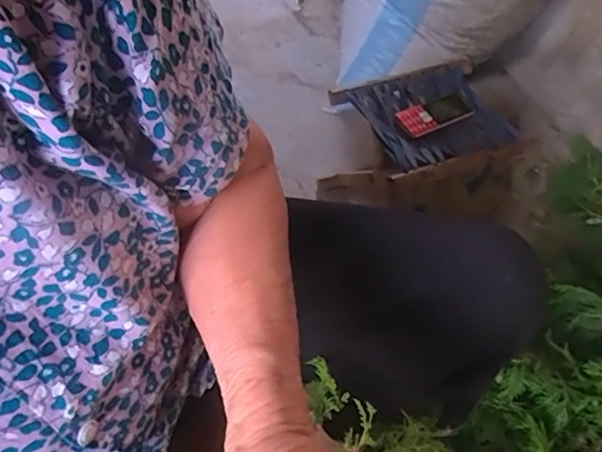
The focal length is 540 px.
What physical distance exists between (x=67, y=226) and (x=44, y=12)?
0.285 ft

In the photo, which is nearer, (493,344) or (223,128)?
(223,128)

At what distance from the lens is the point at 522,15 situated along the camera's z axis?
1059 millimetres

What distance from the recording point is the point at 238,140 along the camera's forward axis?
30.7 cm

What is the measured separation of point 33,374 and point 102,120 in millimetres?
126

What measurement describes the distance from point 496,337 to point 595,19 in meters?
0.979

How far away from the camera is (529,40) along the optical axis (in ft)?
4.084

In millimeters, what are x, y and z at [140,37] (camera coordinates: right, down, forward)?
(-68, -80, 230)

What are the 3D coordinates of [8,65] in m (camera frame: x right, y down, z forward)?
(-0.105, -0.058, 0.195)

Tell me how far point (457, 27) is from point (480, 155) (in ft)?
1.244

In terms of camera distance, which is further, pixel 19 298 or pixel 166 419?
pixel 166 419

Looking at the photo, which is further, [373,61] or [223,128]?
[373,61]

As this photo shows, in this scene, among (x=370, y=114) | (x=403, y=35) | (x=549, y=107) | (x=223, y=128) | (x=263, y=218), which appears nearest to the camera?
(x=223, y=128)

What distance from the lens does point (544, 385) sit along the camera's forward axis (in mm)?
697

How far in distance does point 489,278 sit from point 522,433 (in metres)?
0.427

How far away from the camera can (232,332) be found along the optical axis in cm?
28.6

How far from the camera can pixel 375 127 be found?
0.820m

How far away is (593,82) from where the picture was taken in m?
1.133

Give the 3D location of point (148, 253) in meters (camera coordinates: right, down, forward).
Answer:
(-0.082, 0.015, 0.291)

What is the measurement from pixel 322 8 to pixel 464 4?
0.491 meters

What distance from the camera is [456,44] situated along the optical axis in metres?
1.063

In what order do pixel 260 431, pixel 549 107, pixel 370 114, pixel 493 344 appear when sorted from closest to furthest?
pixel 260 431 < pixel 493 344 < pixel 370 114 < pixel 549 107

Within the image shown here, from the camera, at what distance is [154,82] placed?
9.41 inches
